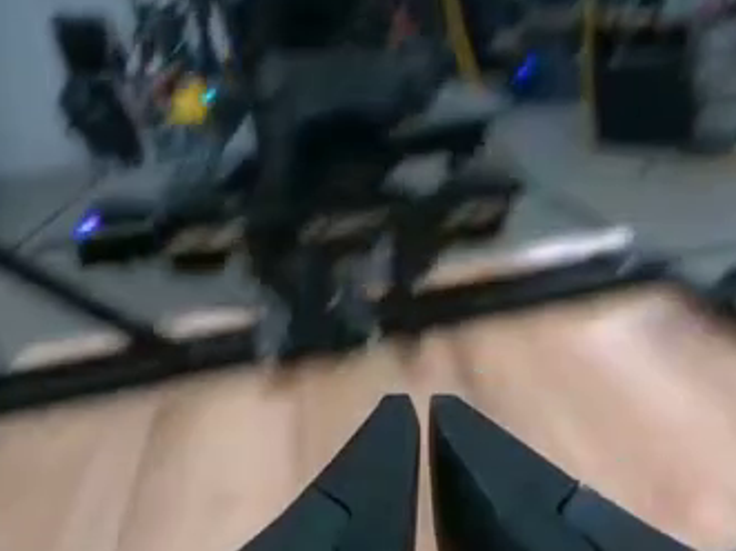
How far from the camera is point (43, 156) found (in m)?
5.032

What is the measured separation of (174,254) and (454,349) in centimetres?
38.7

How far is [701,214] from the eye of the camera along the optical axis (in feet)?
10.227

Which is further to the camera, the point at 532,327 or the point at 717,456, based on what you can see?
the point at 532,327

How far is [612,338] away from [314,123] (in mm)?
430

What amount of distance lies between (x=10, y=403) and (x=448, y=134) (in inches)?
28.89

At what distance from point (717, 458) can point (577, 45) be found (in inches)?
178.19

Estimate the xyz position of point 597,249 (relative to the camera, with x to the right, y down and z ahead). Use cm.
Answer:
(26.5, -2.9, 83.7)

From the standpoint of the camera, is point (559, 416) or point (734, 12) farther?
point (734, 12)

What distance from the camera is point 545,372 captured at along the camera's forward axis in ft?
2.038

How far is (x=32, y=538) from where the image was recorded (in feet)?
1.684

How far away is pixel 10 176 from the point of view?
16.506 feet

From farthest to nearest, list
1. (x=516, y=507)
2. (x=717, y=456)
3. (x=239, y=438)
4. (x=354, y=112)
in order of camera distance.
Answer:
1. (x=239, y=438)
2. (x=717, y=456)
3. (x=354, y=112)
4. (x=516, y=507)

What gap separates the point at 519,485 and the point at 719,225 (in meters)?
3.211

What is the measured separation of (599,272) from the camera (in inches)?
30.52

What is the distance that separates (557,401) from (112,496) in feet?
1.172

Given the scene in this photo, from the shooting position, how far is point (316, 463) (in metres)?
0.551

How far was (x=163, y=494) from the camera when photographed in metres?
0.542

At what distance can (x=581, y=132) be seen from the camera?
4.673 m

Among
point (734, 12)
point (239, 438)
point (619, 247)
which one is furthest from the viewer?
point (734, 12)

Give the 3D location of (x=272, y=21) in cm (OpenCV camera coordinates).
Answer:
(-4.5, -12.0, 34.3)

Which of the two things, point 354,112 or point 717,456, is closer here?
point 354,112

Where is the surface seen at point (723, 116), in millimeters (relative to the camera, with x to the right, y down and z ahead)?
(2004, -893, 4077)
